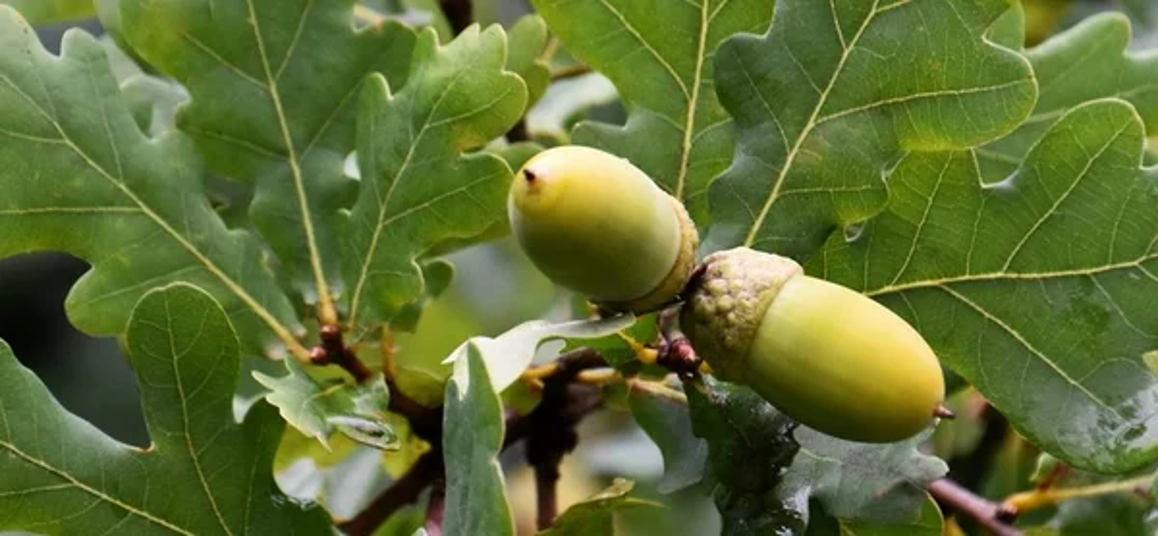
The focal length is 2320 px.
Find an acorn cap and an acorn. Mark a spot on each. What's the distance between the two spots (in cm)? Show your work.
Acorn cap: pixel (732, 305), depth ≈ 25.1 cm
Acorn: pixel (813, 348), depth ≈ 24.3 cm
Offset across the image ≈ 0.9 cm
Depth offset = 25.1 − 24.3 = 0.8 cm
Total distance = √(offset across the image² + depth offset²) = √(0.9² + 0.8²) = 1.2 cm
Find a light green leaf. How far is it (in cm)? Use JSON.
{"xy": [429, 166], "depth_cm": 29.2}
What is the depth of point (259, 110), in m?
0.31
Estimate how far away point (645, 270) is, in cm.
25.0
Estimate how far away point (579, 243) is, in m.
0.24
